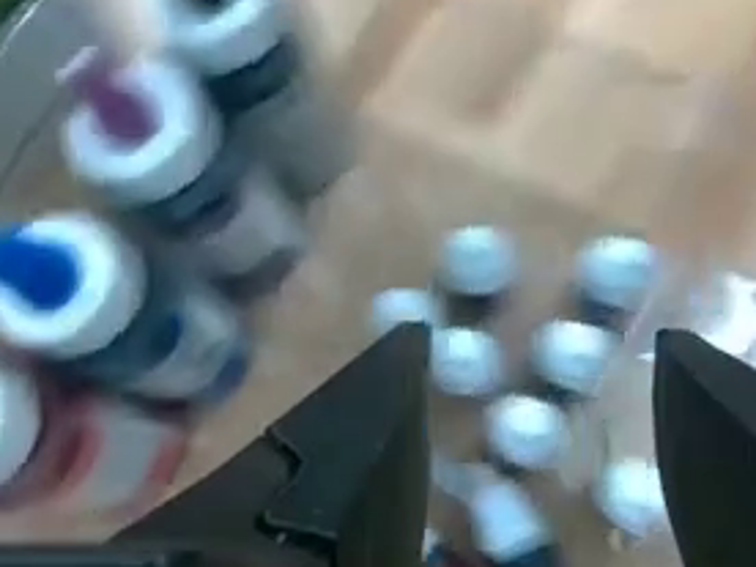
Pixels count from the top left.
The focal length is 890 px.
if the fingers only open to 0.81 centimetres, is the white cap at x=571, y=346 too wide for them?
=> Yes.
how far and which way, in camera directions (left/right, up/down, forward/back), is the small white-capped bottle at x=132, y=332 from the white cap at x=571, y=346? Use cm. Count right and up and forward as positive.
=> [-9.9, +0.7, -3.2]
